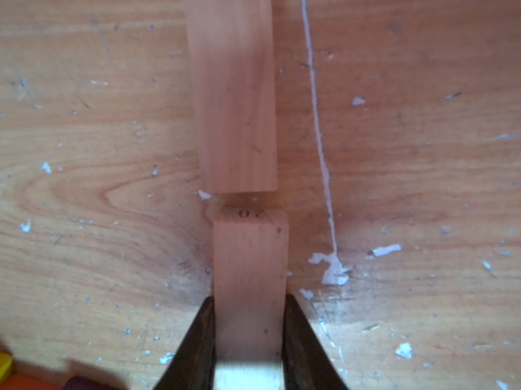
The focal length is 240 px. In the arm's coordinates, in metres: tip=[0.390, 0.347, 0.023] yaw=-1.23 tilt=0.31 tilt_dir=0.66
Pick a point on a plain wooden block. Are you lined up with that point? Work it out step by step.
Plain wooden block: pixel (249, 260)
Going straight down, the gripper lands at: (252, 308)
Offset right in the picture ≈ 0.000 m
Offset up in the picture ≈ 0.025 m
Picture right, in the arm's axes = (cos(yaw), sin(yaw)) = (cos(-1.23), sin(-1.23)) = (0.334, -0.942)
Picture up, in the arm's axes = (-sin(yaw), cos(yaw)) = (0.942, 0.334)
Move = offset right · picture right + offset up · picture up = 0.000 · (0.334, -0.942) + 0.025 · (0.942, 0.334) = (0.024, 0.008) m
Target = tip + move = (0.390, 0.347) + (0.024, 0.008) = (0.414, 0.355) m
Length of the move = √(0.024² + 0.008²) = 0.025 m
Lined up (within 0.02 m)? 0.025 ≥ 0.02, so no
